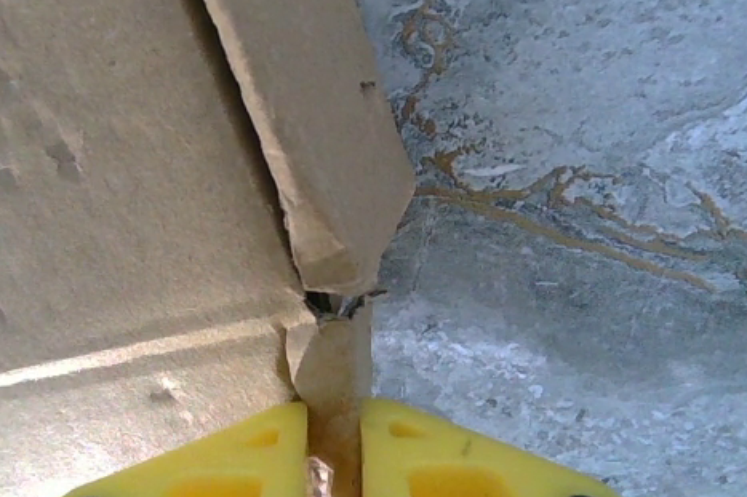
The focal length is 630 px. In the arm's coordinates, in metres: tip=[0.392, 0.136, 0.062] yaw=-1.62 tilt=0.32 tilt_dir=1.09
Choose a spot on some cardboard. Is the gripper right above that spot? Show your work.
Cardboard: at (99, 151)
Where the gripper would land: (335, 431)
Gap right in the image: about -0.037 m
Gap up in the image: about 0.040 m
Image right, in the arm's axes = (cos(yaw), sin(yaw)) = (cos(-1.62), sin(-1.62)) = (-0.049, -0.999)
Image up, in the arm's axes = (-sin(yaw), cos(yaw)) = (0.999, -0.049)
Move = gap right * image right + gap up * image up = -0.037 * (-0.049, -0.999) + 0.040 * (0.999, -0.049) = (0.042, 0.035) m
Target = tip + move = (0.392, 0.136) + (0.042, 0.035) = (0.434, 0.171) m
Length of the move = sqrt(0.042^2 + 0.035^2) = 0.055 m
Lined up (within 0.02 m)? 0.055 >= 0.02, so no
